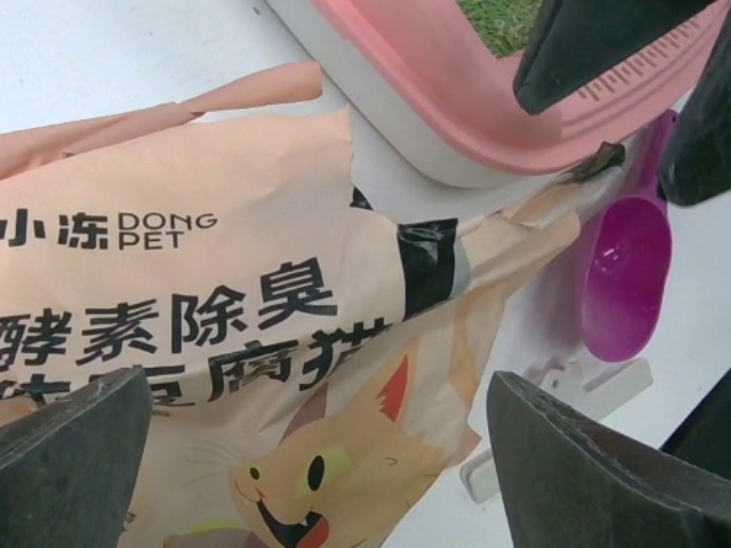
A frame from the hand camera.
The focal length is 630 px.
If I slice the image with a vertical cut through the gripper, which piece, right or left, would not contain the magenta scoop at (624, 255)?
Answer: left
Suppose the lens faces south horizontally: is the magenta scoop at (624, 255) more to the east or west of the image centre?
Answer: west
